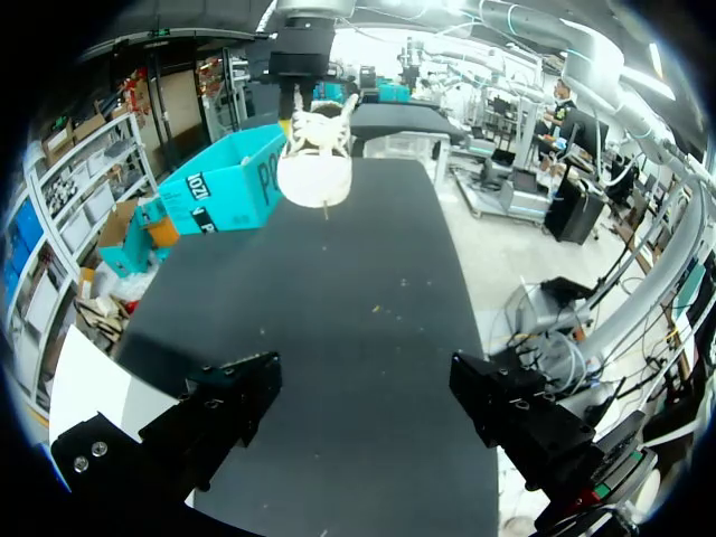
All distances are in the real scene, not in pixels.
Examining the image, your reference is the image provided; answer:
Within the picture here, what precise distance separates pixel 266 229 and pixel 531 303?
101.7 cm

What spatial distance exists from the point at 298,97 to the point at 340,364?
365mm

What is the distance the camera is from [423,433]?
0.227 meters

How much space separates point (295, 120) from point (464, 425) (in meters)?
0.442

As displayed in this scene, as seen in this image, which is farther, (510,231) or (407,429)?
(510,231)

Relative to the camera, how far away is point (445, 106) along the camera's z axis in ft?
11.413

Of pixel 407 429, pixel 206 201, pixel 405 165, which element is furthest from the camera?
pixel 405 165

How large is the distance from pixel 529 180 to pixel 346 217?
1.848 metres

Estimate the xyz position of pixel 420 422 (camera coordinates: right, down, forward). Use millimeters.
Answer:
(66, 175, 237)

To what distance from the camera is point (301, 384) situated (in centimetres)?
27.1

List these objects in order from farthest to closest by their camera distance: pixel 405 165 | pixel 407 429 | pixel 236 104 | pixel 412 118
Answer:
pixel 236 104
pixel 412 118
pixel 405 165
pixel 407 429

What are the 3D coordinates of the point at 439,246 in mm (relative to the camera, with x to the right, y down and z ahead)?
(144, -54, 439)

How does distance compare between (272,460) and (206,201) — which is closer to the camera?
(272,460)

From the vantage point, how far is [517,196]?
1.545 metres

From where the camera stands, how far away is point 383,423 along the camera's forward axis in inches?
9.38

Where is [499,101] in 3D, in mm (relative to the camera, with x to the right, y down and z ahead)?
(1951, -2508, 2298)

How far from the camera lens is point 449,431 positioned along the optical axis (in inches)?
8.87

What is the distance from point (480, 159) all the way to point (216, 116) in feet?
13.271

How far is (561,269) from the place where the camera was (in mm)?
1380

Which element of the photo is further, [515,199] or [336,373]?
[515,199]

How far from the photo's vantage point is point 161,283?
0.386 meters

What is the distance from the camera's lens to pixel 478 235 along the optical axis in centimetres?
160.4

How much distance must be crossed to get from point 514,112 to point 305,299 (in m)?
3.871
